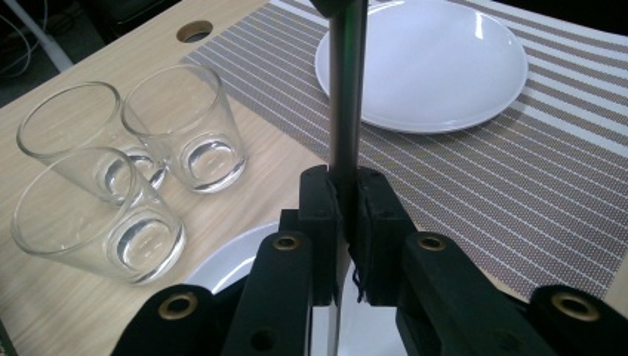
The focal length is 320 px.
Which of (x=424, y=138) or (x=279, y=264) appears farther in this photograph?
(x=424, y=138)

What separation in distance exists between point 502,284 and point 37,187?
30.8cm

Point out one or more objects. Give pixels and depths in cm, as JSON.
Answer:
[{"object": "striped placemat", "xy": [482, 193], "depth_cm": 25.2}, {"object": "spoon", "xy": [345, 89], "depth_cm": 8.1}]

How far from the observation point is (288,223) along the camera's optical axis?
3.34 inches

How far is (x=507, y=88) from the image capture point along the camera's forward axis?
289 millimetres

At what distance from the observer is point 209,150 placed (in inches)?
9.35

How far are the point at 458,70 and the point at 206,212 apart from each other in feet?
0.91

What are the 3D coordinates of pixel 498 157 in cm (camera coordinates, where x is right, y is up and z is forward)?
(15.4, 1.7, 26.7)

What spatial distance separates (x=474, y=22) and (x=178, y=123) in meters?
0.32

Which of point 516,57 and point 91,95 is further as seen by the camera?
point 516,57

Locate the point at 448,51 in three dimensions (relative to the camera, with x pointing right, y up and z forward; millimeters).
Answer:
(142, 133, 336)

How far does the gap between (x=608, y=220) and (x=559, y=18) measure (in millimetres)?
254

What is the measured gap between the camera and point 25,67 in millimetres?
1548

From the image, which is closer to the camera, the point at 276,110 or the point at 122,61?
the point at 276,110

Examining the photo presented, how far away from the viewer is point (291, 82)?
1.136 ft

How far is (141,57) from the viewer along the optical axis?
1.331ft

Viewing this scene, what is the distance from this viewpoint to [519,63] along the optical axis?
299 millimetres

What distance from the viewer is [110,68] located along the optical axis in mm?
400
